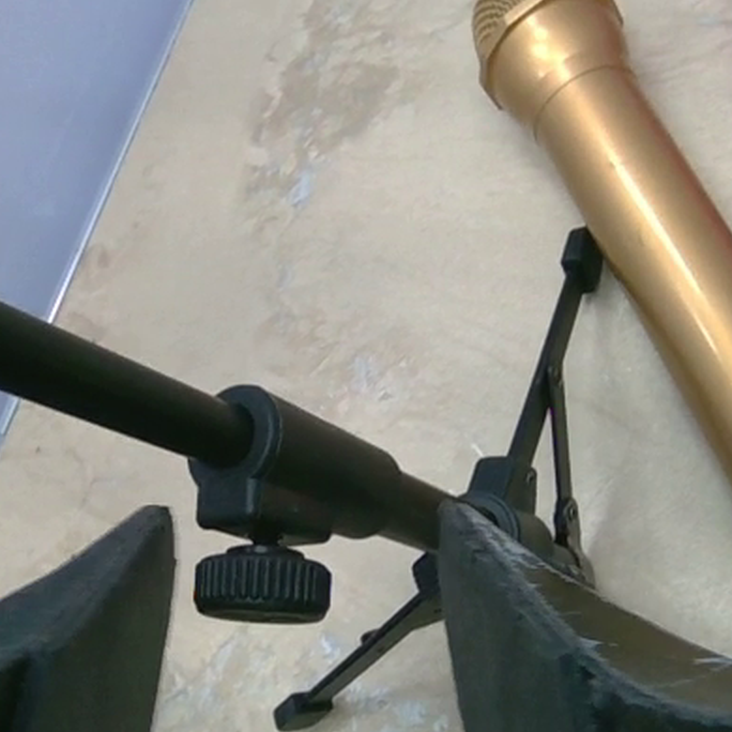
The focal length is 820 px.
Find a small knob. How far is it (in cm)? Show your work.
Pixel: (263, 584)
Edges: (196, 583), (331, 583)
Size in pixels = 331 − 196 = 135 px
Physical size ≈ 2.2 cm
Depth = focal length × physical size / size in pixels = 820 × 2.2 / 135 = 13.4 cm
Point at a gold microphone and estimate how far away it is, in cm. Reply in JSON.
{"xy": [545, 19], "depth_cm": 26.2}
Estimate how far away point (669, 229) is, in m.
0.23
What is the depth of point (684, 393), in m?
0.23
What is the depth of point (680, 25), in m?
0.28
